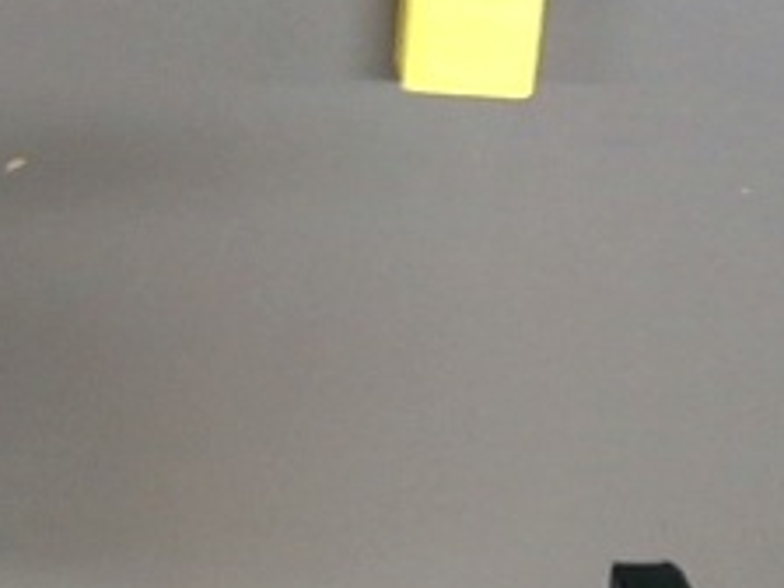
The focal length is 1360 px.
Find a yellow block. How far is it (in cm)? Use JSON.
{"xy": [470, 26], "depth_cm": 51.9}
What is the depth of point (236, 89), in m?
0.570
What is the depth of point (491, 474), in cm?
61.2
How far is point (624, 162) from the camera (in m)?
0.576
